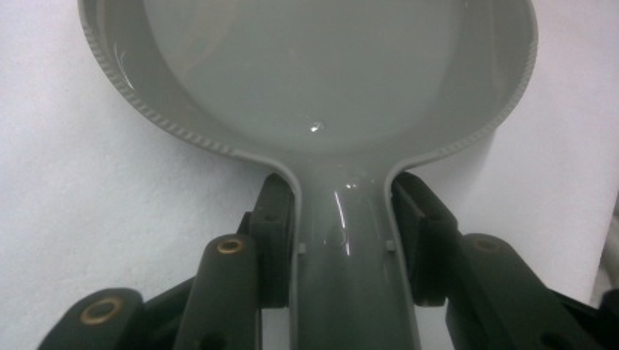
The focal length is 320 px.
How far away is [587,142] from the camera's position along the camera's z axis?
0.174 meters

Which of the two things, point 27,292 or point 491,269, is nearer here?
point 491,269

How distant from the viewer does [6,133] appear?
5.38 inches

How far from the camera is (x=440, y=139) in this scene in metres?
0.112

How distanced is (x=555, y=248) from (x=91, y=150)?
21.9cm

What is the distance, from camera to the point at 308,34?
15.5 centimetres

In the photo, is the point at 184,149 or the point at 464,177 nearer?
the point at 184,149

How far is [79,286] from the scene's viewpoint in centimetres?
12.0

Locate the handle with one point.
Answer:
[343,263]

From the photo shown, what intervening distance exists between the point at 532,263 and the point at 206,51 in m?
0.179

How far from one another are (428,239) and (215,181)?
3.45 inches

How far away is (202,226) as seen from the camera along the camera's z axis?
5.26 inches

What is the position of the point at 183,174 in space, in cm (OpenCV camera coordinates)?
(-5.6, 0.0, 13.9)

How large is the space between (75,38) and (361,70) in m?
0.144

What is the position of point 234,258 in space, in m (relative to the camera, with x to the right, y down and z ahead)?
(-0.016, 0.017, 0.066)

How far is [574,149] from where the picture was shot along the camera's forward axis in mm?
171

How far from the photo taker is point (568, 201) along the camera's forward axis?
0.159 m

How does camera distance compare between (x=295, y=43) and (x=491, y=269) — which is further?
(x=295, y=43)
